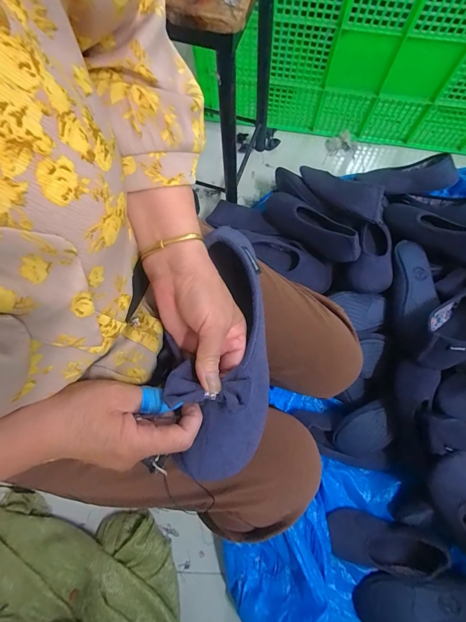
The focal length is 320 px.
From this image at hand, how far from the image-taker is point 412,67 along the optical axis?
0.767 m

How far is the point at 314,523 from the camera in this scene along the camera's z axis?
2.195 feet

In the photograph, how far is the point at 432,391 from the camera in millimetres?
634

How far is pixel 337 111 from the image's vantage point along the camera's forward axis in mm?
925

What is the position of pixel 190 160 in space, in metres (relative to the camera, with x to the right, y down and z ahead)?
(-0.038, -0.133, 0.282)

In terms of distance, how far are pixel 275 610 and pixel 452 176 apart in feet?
3.560

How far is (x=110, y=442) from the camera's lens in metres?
0.235

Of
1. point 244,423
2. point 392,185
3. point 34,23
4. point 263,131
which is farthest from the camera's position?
point 263,131

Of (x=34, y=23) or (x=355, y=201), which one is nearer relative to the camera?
(x=34, y=23)

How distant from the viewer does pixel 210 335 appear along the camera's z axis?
266mm

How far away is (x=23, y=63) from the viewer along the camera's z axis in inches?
5.38

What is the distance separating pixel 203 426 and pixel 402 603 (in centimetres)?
71.2

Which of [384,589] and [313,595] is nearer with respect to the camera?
[313,595]

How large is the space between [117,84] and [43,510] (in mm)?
874

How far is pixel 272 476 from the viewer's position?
308 millimetres

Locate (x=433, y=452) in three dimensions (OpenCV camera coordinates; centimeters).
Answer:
(38.4, 27.1, 61.3)

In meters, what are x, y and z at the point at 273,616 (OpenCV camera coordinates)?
(0.077, 0.587, 0.613)

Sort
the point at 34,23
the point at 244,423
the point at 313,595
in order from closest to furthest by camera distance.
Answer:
1. the point at 34,23
2. the point at 244,423
3. the point at 313,595

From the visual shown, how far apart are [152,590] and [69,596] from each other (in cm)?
19.0

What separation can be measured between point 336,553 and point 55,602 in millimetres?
609

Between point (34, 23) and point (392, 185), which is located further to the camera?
point (392, 185)

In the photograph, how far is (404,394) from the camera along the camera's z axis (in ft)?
2.238

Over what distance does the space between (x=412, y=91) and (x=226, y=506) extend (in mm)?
1030
